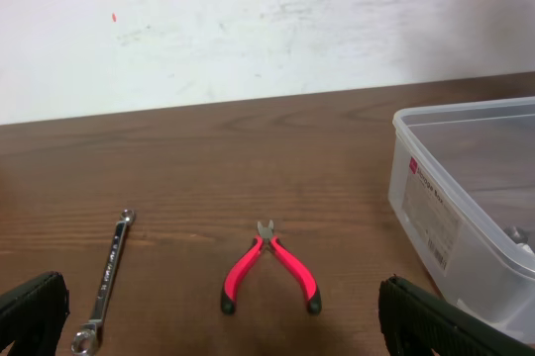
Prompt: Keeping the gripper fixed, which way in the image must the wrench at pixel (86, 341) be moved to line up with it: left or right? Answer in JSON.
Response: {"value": "right"}

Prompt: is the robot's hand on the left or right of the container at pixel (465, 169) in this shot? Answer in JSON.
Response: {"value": "left"}

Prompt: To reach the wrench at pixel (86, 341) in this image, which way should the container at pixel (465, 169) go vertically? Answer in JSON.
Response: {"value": "down"}

